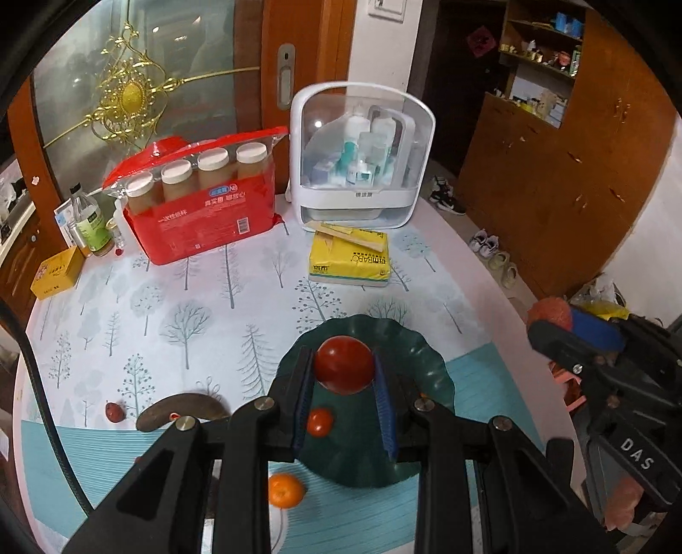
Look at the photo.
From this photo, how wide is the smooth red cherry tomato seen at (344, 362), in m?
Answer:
0.025 m
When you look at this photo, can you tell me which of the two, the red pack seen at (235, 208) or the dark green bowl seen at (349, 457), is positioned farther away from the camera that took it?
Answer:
The red pack
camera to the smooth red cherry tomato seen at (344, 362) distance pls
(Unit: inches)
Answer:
4.1 in
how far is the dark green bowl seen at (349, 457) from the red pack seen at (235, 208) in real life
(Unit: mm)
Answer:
429 mm
